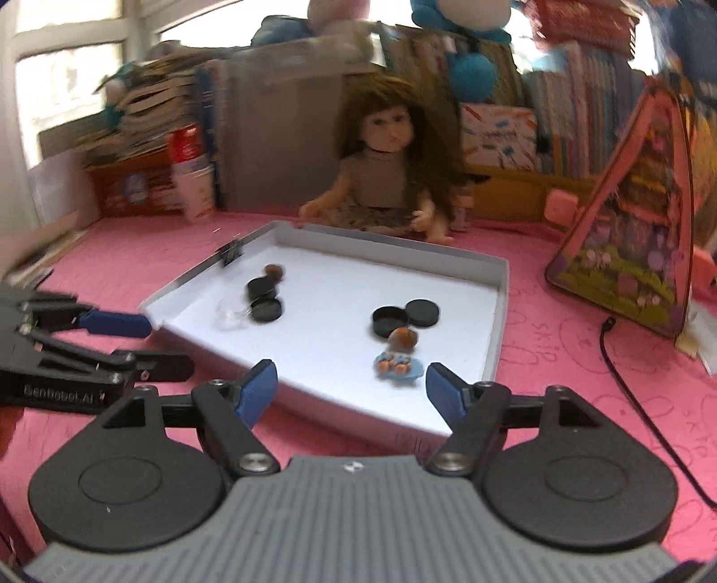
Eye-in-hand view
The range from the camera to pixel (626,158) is 21.9 cm.
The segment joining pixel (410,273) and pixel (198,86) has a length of 52.0 cm.
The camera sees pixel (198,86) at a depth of 49.5 cm.
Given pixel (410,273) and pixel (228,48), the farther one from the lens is pixel (228,48).
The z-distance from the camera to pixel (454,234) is 46.8 cm.
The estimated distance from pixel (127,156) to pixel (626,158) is 84.4 cm.
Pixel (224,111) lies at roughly 52.3 cm from the camera.
